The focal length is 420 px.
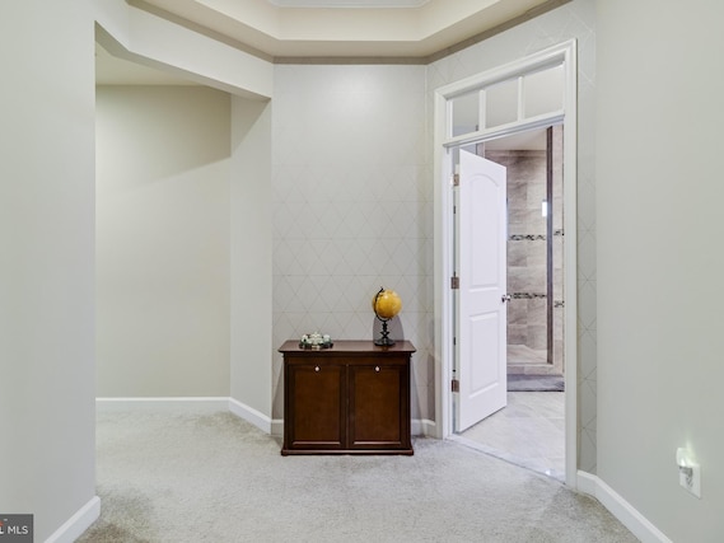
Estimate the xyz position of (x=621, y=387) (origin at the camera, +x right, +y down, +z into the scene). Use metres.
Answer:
(1.29, 0.58, 2.12)

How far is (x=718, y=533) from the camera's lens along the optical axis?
5.10 feet

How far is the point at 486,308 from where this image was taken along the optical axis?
136 inches

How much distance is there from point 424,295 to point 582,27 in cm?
189

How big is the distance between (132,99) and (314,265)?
87.3 inches

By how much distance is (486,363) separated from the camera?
3.45 meters

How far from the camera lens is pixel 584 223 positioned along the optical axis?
7.79 ft

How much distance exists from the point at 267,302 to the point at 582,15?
106 inches

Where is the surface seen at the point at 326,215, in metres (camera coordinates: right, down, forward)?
(-0.27, -0.42, 3.15)

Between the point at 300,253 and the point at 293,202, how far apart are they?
0.39 metres

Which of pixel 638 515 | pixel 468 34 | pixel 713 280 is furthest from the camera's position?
pixel 468 34

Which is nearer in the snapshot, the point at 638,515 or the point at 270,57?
the point at 638,515

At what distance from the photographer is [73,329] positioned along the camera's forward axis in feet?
6.29

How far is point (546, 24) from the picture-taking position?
251 centimetres

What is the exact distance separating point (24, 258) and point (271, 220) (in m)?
1.70

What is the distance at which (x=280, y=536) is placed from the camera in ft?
6.27

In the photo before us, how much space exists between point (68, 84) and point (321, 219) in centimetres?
170

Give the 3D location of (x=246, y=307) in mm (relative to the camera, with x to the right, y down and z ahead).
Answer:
(-963, 295, 3467)

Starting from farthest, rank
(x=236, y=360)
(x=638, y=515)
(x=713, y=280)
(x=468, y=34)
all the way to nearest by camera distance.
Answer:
(x=236, y=360) → (x=468, y=34) → (x=638, y=515) → (x=713, y=280)

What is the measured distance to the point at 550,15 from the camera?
2.49 m

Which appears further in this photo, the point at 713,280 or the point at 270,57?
the point at 270,57

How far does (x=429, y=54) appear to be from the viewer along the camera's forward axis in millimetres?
3116

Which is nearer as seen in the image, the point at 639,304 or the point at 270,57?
the point at 639,304
